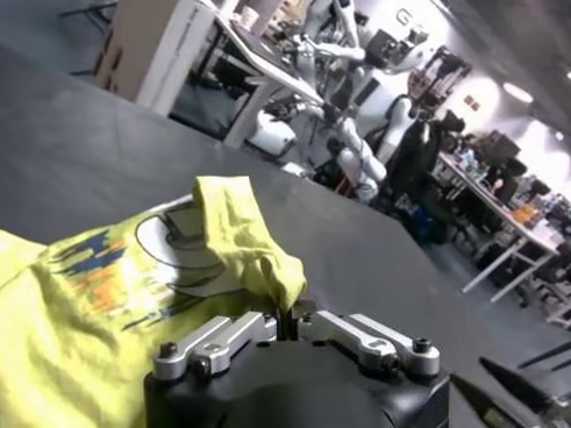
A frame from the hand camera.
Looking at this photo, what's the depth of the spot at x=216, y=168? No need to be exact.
20 inches
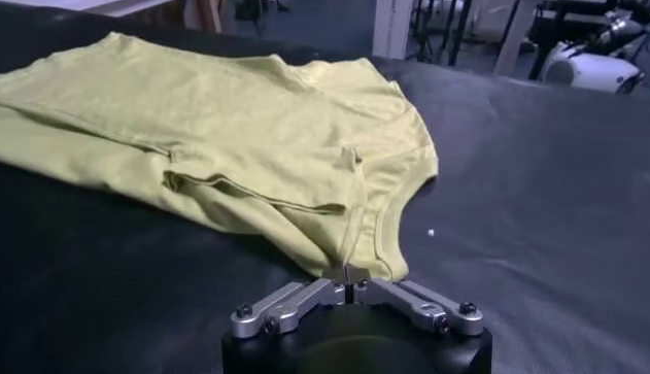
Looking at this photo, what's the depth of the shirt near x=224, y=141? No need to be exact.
14 inches
